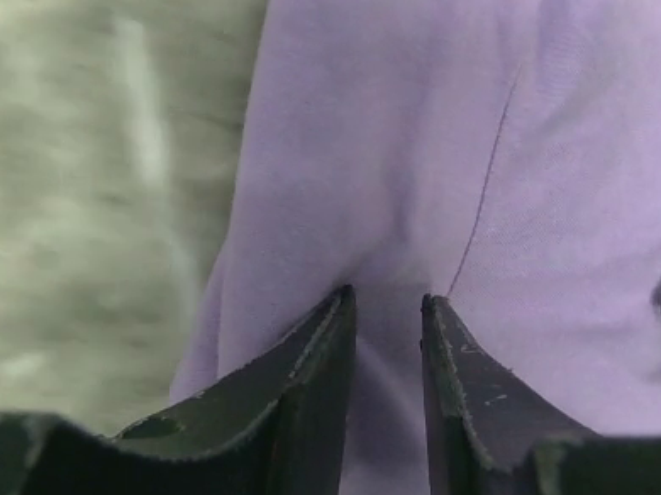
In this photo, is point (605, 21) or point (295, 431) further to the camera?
point (605, 21)

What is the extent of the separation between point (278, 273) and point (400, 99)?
0.154 feet

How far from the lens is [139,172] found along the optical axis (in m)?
0.134

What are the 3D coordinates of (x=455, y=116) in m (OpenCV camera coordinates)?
(0.029, -0.031, 0.152)

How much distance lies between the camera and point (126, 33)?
0.423 feet

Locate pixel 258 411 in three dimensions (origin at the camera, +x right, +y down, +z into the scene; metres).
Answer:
(-0.009, 0.020, 0.084)

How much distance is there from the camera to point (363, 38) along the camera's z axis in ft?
0.465

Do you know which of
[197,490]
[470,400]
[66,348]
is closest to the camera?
[197,490]

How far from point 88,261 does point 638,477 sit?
12.0 centimetres

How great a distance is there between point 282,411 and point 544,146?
10.6 cm

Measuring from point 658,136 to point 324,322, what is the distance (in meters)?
0.115

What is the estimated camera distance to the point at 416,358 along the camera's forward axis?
0.533 ft

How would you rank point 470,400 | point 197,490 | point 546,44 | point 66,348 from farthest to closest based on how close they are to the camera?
point 546,44, point 66,348, point 470,400, point 197,490

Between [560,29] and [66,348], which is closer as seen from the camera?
[66,348]

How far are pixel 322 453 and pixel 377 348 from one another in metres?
0.044

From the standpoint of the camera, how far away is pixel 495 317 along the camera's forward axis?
167 millimetres

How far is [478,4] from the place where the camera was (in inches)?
5.83

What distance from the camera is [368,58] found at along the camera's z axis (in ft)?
0.468

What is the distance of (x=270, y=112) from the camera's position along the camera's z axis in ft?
0.450

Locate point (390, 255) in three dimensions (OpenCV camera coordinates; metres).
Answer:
(0.014, 0.002, 0.153)

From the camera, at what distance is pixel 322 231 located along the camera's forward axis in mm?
145

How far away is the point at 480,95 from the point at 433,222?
32 millimetres

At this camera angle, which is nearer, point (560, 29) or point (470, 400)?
point (470, 400)
